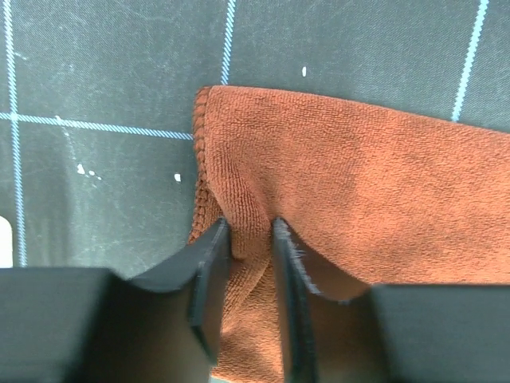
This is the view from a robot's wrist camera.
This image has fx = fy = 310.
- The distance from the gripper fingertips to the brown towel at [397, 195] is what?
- 0.069m
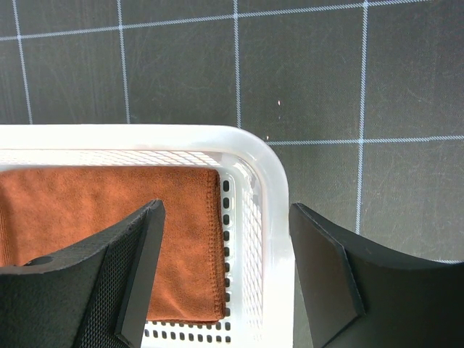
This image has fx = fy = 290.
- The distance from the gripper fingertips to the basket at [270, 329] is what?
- 0.079m
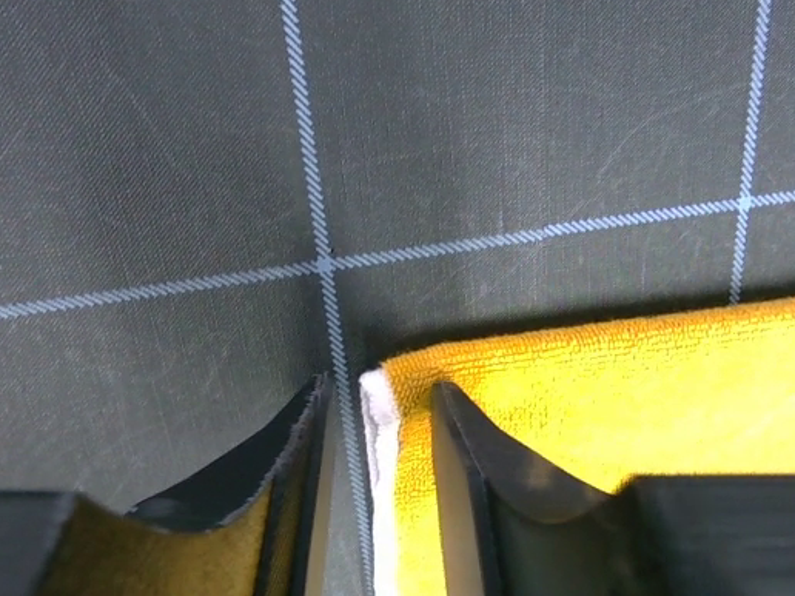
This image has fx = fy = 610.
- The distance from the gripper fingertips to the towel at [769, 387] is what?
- 0.105m
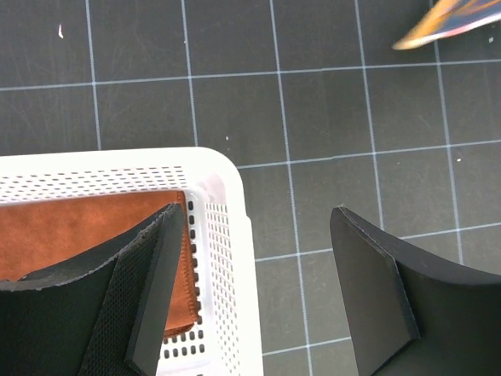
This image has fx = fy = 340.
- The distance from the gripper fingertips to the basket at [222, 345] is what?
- 0.254m
